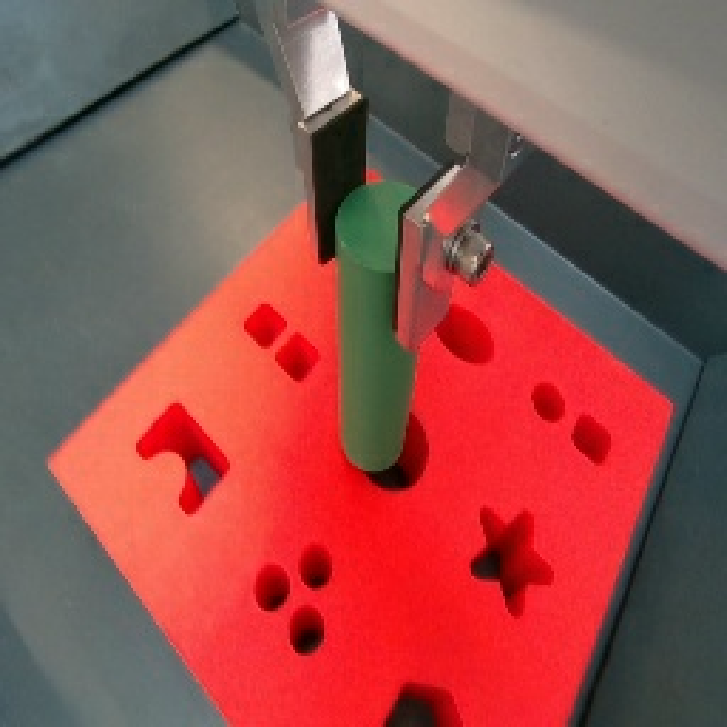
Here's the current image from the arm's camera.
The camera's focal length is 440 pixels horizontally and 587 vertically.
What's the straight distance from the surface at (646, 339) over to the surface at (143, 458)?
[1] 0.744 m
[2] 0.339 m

2

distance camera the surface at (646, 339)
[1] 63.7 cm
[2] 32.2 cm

2

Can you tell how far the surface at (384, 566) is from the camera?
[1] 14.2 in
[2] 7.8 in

2

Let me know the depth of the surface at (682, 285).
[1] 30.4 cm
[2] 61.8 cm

1

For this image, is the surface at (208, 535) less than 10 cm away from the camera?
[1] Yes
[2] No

2

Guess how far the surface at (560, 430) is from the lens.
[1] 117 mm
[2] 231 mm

2

